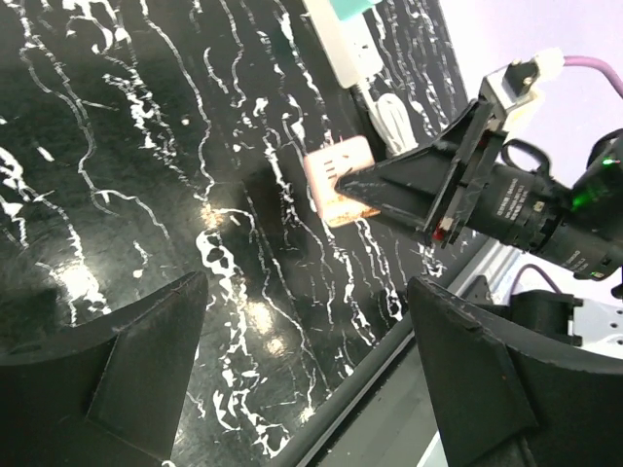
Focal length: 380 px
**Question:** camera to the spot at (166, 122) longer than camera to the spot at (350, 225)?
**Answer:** Nope

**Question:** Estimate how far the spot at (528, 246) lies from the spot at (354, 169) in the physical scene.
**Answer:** Approximately 14.3 centimeters

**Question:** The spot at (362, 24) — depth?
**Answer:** Approximately 42.6 centimeters

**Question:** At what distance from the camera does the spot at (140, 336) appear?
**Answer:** Approximately 9.2 centimeters

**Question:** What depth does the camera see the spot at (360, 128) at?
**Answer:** Approximately 45.5 centimeters

